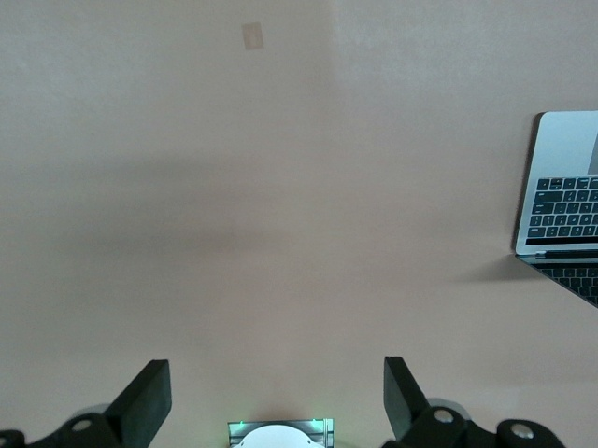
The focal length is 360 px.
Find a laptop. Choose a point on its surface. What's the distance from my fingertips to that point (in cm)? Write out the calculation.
Where the fingertips would meet: at (279, 364), depth ≈ 16.4 cm
Laptop: at (557, 229), depth ≈ 54.0 cm
Forward = object depth − fingertip depth = 54.0 − 16.4 = 37.6 cm
Right of the fingertips ≈ 39.5 cm
Down from the fingertips ≈ -6.1 cm
Total distance = √(forward² + right² + down²) = √(37.6² + 39.5² + (-6.1)²) = 54.9 cm
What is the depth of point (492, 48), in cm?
45.8
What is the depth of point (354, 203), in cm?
52.5
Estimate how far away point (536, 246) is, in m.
0.550
